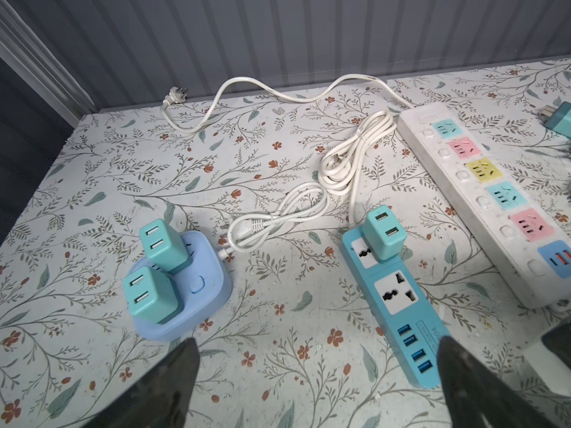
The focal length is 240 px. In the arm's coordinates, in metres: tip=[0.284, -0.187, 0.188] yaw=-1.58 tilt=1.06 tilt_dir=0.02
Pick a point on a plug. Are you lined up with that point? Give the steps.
Plug: at (384, 235)
Where the gripper would land, going straight down: (325, 374)
Gap right in the image ≈ 0.063 m
Gap up in the image ≈ 0.103 m
Image right, in the arm's axes = (cos(yaw), sin(yaw)) = (cos(-1.58), sin(-1.58)) = (-0.009, -1.000)
Image up, in the arm's axes = (-sin(yaw), cos(yaw)) = (1.000, -0.009)
Move = gap right * image right + gap up * image up = 0.063 * (-0.009, -1.000) + 0.103 * (1.000, -0.009) = (0.102, -0.064) m
New position = tip + move = (0.284, -0.187) + (0.102, -0.064) = (0.386, -0.251) m
Length of the move = sqrt(0.102^2 + (-0.064)^2) = 0.120 m
Lined up (within 0.02 m)? 0.120 >= 0.02, so no
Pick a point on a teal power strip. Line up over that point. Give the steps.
Teal power strip: at (406, 315)
Where the gripper would land, going straight down: (325, 374)
Gap right in the image ≈ 0.083 m
Gap up in the image ≈ 0.044 m
Image right, in the arm's axes = (cos(yaw), sin(yaw)) = (cos(-1.58), sin(-1.58)) = (-0.009, -1.000)
Image up, in the arm's axes = (-sin(yaw), cos(yaw)) = (1.000, -0.009)
Move = gap right * image right + gap up * image up = 0.083 * (-0.009, -1.000) + 0.044 * (1.000, -0.009) = (0.043, -0.083) m
New position = tip + move = (0.284, -0.187) + (0.043, -0.083) = (0.327, -0.270) m
Length of the move = sqrt(0.043^2 + (-0.083)^2) = 0.093 m
Lined up before moving (within 0.02 m)? 0.093 >= 0.02, so no
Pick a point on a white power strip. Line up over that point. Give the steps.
White power strip: at (546, 269)
Where the gripper would land, going straight down: (325, 374)
Gap right in the image ≈ 0.235 m
Gap up in the image ≈ 0.082 m
Image right, in the arm's axes = (cos(yaw), sin(yaw)) = (cos(-1.58), sin(-1.58)) = (-0.009, -1.000)
Image up, in the arm's axes = (-sin(yaw), cos(yaw)) = (1.000, -0.009)
Move = gap right * image right + gap up * image up = 0.235 * (-0.009, -1.000) + 0.082 * (1.000, -0.009) = (0.080, -0.236) m
New position = tip + move = (0.284, -0.187) + (0.080, -0.236) = (0.364, -0.423) m
Length of the move = sqrt(0.080^2 + (-0.236)^2) = 0.249 m
Lined up before moving (within 0.02 m)? 0.249 >= 0.02, so no
